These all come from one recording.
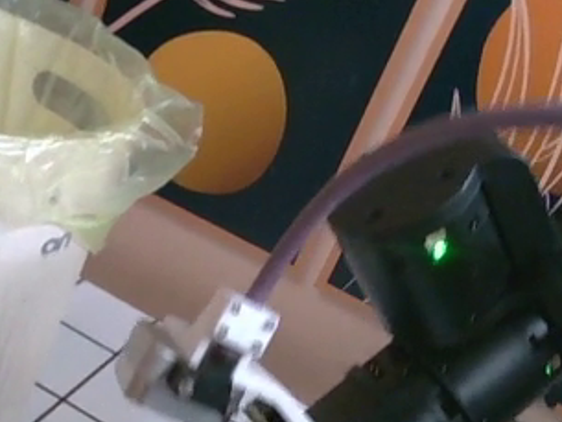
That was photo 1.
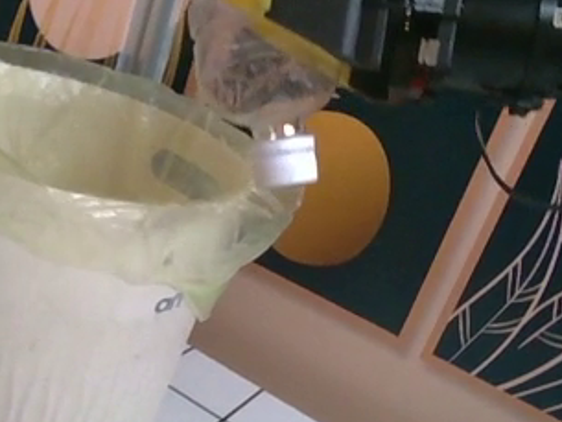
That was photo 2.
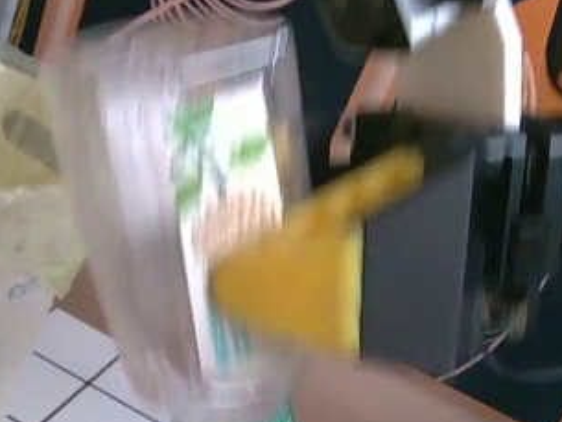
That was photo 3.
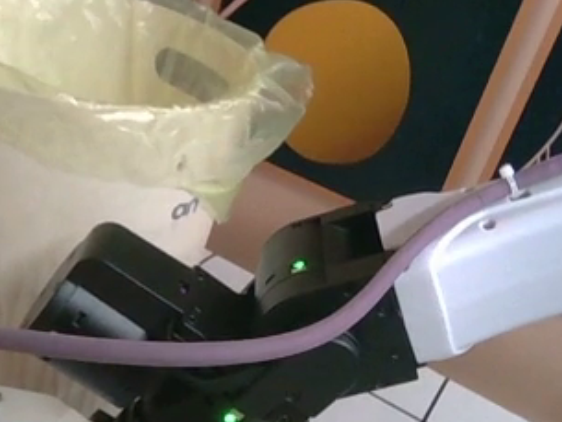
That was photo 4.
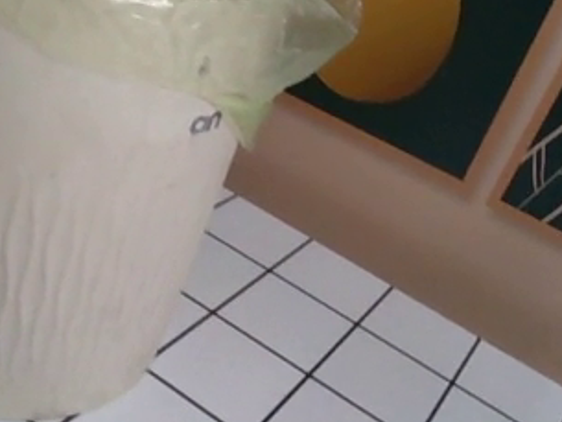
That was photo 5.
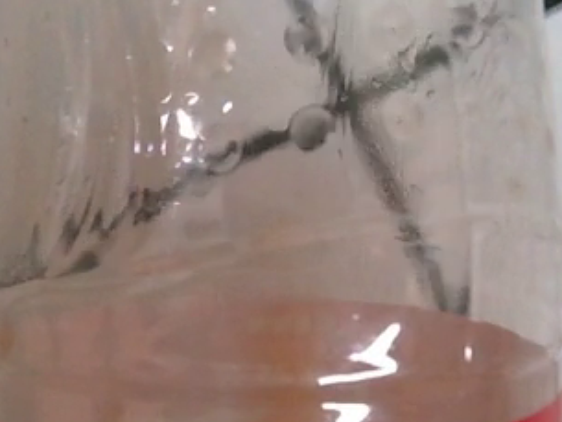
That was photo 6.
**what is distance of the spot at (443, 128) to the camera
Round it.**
14 centimetres

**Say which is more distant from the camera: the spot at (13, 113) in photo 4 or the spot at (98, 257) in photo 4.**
the spot at (13, 113) in photo 4

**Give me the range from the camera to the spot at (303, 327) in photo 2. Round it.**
87 centimetres

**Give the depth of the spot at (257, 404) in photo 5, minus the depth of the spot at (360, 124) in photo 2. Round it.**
-26 centimetres

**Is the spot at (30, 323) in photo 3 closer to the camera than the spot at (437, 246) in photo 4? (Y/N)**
N

